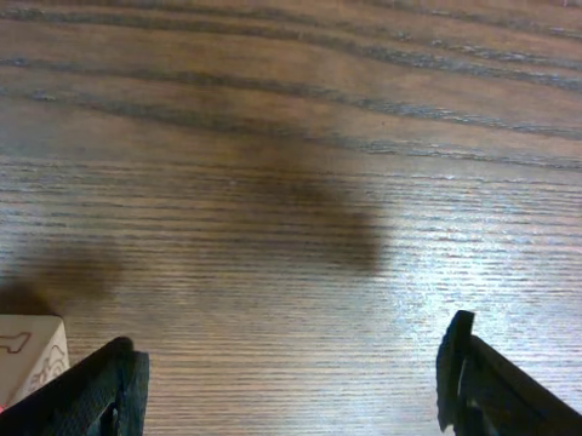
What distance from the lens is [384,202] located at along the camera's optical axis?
10.6 cm

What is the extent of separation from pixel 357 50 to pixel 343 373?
0.096 meters

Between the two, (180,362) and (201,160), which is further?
(180,362)

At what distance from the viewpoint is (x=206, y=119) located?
9.0 cm

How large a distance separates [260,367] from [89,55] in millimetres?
97

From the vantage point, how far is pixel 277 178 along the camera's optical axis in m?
0.099

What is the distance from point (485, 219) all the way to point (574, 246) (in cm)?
3.2

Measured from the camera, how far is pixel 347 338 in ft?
0.401

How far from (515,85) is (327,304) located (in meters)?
0.075

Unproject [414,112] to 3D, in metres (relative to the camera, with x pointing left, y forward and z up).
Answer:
(-0.030, 0.097, 0.026)

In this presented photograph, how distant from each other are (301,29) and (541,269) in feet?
0.329

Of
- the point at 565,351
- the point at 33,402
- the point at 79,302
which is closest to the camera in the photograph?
the point at 33,402

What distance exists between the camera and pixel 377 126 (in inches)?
3.83

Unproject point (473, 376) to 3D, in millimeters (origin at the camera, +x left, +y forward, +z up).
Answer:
(-37, 81, -32)

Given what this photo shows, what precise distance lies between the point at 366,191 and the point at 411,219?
1.6 centimetres

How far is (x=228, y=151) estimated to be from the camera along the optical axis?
3.70 inches

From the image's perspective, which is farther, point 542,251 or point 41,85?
point 542,251

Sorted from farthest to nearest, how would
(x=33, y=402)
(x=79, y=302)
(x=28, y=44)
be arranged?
1. (x=79, y=302)
2. (x=28, y=44)
3. (x=33, y=402)

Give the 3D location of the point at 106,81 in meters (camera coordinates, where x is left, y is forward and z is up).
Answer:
(0.041, 0.084, 0.030)

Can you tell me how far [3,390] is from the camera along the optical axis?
0.082 m

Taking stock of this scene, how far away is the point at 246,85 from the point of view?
0.291 ft

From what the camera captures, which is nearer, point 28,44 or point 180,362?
point 28,44

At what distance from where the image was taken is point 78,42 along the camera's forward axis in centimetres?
8.0
